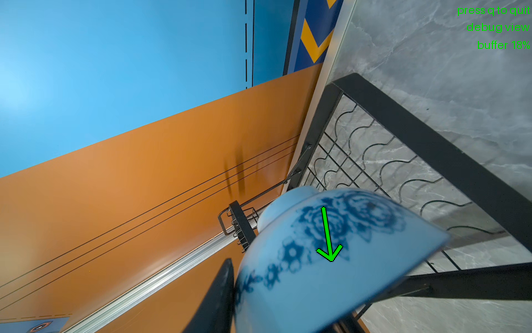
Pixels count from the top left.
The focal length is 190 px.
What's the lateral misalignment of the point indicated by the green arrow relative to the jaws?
2.4 centimetres right
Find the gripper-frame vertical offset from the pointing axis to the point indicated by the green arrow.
3.4 centimetres up
